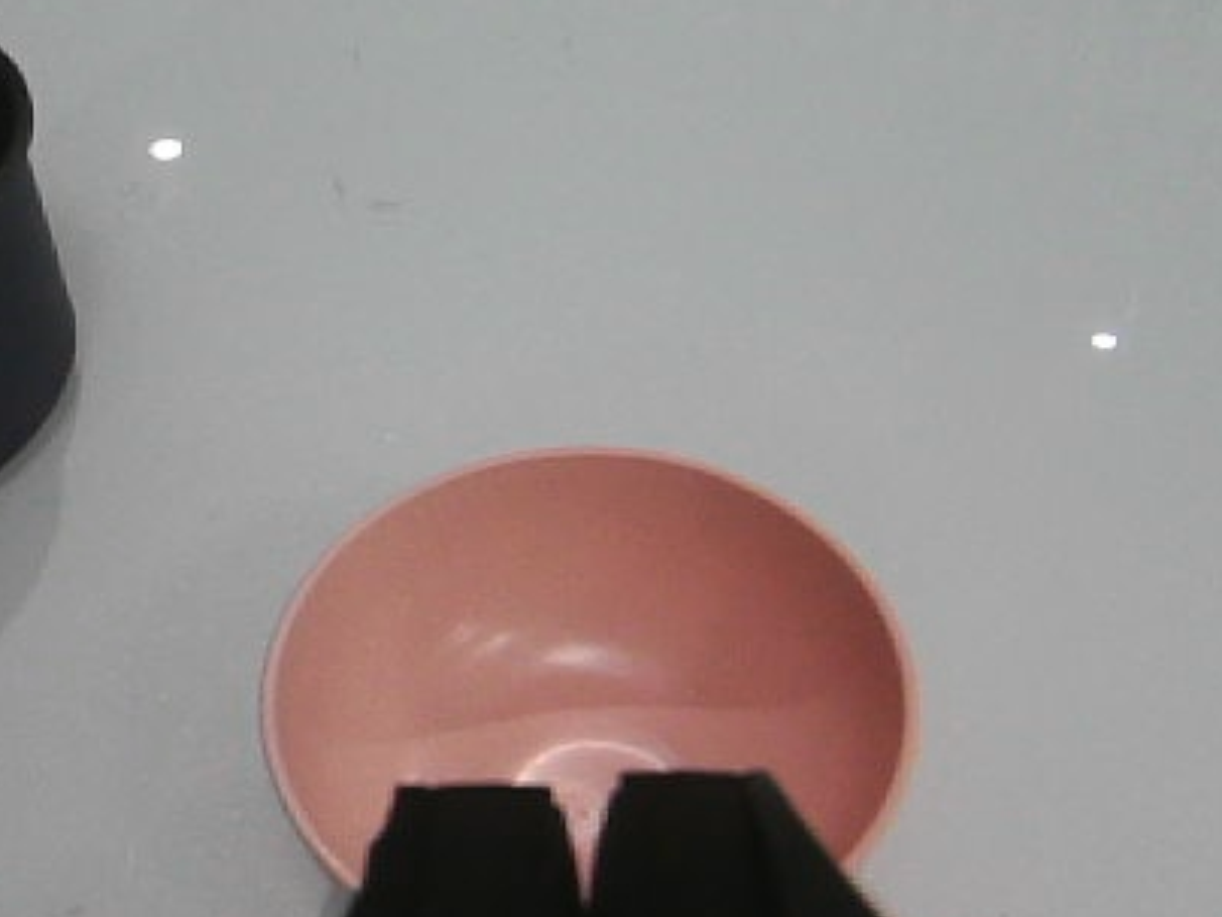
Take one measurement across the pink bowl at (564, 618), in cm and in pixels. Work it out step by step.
Physical size ≈ 14.9 cm
Opposite edges: (264, 676), (902, 649)
Size in pixels = √((902 - 264)² + (676 - 649)²) = 639 px
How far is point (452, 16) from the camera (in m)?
0.641
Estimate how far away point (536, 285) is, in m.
0.509
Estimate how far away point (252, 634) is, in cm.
40.5
